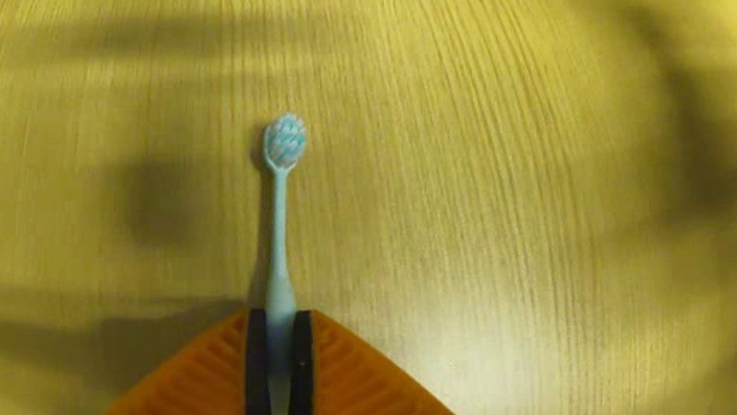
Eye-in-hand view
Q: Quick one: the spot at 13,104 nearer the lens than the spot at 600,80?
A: yes
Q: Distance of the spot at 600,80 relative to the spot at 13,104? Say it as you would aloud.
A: twelve inches
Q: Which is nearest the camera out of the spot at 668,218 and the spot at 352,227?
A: the spot at 352,227
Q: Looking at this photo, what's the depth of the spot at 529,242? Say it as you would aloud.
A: seven inches
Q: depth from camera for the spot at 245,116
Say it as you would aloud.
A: seven inches
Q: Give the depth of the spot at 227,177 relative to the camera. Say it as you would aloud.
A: six inches
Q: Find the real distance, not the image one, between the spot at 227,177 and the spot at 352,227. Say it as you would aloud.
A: two inches
